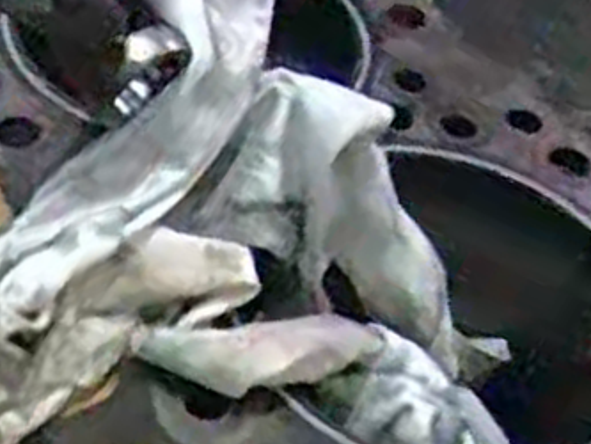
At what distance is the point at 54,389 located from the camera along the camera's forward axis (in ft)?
1.19

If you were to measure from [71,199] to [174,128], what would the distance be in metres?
0.04

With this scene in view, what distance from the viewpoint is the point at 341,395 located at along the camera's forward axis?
40.7 centimetres

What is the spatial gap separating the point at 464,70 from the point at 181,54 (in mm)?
181

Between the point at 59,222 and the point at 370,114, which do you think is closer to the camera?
the point at 59,222

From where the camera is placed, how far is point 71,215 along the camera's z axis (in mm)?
366

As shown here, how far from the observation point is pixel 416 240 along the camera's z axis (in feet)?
1.46

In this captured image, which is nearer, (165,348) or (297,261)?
(165,348)

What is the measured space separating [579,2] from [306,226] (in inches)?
5.20

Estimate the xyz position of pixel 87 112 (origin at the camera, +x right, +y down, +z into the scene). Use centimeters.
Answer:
(-7.4, -3.9, 44.8)

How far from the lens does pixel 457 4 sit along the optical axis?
1.684ft

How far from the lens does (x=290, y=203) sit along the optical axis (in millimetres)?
434

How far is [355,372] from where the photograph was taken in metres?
0.41

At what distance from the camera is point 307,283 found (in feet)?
1.45

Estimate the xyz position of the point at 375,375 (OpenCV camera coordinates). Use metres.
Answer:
(0.025, 0.049, 0.404)

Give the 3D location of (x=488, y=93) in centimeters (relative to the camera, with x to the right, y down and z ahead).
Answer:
(7.8, -5.2, 50.8)

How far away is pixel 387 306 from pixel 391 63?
0.435 ft

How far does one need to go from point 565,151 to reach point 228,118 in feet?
0.56

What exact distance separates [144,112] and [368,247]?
10.7 centimetres

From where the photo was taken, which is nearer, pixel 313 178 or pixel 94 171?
pixel 94 171

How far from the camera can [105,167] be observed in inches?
14.64
